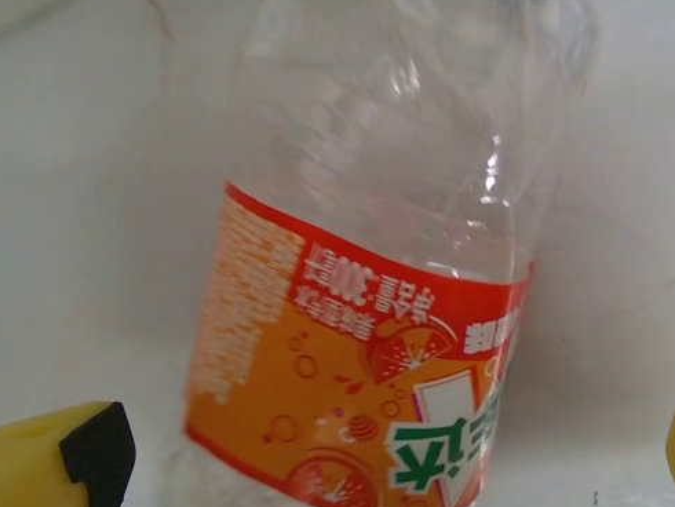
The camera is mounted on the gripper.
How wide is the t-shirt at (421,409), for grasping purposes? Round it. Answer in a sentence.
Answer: This photo doesn't show any t-shirt.
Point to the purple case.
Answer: I can't tell, because I don't see any purple case.
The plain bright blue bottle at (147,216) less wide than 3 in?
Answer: I can't tell, because I don't see any plain bright blue bottle.
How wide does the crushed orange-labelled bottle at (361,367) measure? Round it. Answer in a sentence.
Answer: To grasp the crushed orange-labelled bottle at (361,367), the gripper must open about 2 in.
